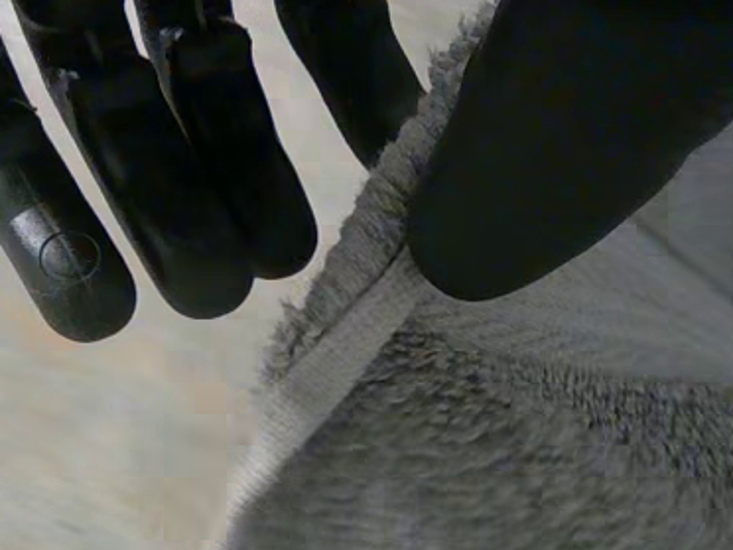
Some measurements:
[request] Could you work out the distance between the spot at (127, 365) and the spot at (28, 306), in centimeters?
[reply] 9.5 centimeters.
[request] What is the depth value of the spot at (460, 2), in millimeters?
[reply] 593 millimeters.
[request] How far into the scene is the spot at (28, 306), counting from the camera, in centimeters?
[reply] 58.0 centimeters.
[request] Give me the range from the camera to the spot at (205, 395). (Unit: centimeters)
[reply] 55.9 centimeters.
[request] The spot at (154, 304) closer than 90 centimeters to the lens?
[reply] Yes.
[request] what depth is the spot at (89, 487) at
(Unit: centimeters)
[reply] 55.5 centimeters.
